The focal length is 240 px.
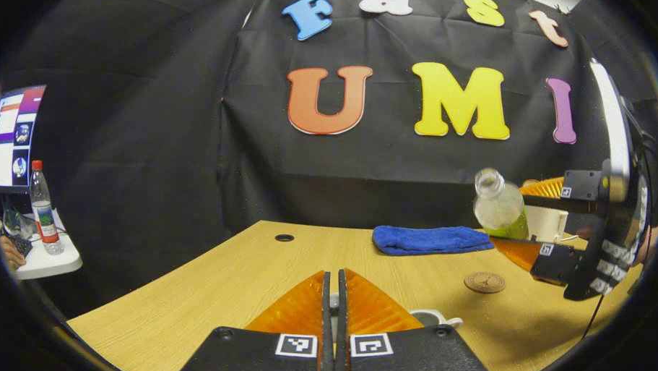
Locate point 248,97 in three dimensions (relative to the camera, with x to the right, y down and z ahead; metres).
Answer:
(-0.307, -0.374, 0.773)

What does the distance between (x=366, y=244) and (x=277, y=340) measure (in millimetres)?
536

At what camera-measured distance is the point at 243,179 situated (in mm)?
817

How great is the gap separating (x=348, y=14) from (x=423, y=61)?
0.419 meters

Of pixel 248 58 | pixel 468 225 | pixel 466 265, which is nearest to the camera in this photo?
pixel 466 265

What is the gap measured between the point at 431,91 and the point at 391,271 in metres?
0.610

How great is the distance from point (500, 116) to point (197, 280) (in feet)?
3.015

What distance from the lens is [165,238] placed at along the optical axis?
0.613 metres

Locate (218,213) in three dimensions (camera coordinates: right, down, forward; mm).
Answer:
(-415, 123, 793)

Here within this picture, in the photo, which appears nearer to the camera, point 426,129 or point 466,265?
point 466,265

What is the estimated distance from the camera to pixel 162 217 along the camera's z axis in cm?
60.8

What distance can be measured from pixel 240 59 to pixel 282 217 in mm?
748

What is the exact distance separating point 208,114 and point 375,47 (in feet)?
2.227

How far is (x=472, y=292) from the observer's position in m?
0.301

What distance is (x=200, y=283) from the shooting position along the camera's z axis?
309mm

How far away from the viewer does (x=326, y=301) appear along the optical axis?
4.27 inches

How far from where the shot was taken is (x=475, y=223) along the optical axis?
2.034ft

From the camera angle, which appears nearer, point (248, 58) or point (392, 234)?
point (392, 234)

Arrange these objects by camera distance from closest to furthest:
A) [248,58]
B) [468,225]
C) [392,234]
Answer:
1. [392,234]
2. [468,225]
3. [248,58]

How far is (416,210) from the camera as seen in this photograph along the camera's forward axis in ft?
2.169

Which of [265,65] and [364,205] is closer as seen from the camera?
[364,205]

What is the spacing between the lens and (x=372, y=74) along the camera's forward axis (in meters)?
0.694

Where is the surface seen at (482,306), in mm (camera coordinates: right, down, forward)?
(236, 217, 253)
